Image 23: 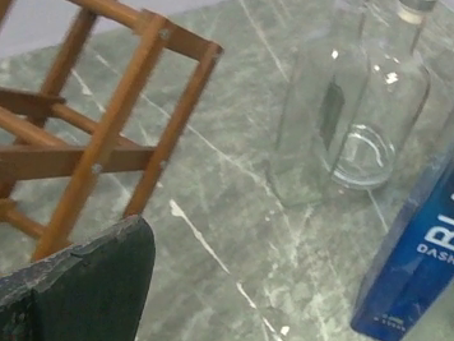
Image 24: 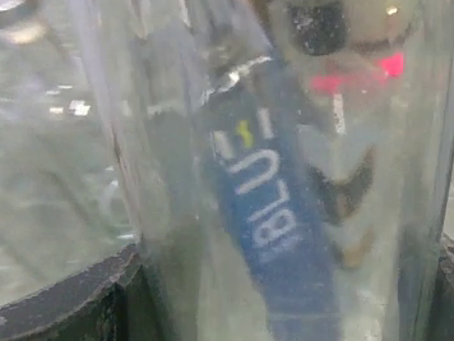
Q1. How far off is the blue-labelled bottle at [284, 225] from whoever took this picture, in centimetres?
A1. The depth is 8.3 cm.

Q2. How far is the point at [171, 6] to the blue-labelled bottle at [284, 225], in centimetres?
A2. The distance is about 3.5 cm.

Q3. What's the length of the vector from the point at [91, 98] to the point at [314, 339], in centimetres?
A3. Roughly 36.4 cm.

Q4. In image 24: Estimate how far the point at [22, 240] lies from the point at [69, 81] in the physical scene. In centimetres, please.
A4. Estimated: 12.1 cm.

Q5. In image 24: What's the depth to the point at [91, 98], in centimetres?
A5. I'd estimate 43.1 cm.

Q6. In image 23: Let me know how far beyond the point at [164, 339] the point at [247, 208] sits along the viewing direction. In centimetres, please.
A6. My estimate is 9.5 cm.

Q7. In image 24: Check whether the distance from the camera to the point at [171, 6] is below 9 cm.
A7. yes

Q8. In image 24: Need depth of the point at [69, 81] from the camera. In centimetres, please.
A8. I'd estimate 42.1 cm.

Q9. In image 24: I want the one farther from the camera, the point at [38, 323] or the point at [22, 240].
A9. Farther: the point at [22, 240]

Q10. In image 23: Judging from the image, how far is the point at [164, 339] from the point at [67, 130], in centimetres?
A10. roughly 26.1 cm

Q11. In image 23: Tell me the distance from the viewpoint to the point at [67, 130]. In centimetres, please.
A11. Estimated at 62.9 cm.

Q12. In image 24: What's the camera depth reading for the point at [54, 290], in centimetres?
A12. Its depth is about 9.7 cm.

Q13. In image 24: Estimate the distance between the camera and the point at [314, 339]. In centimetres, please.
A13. Roughly 9.4 cm.

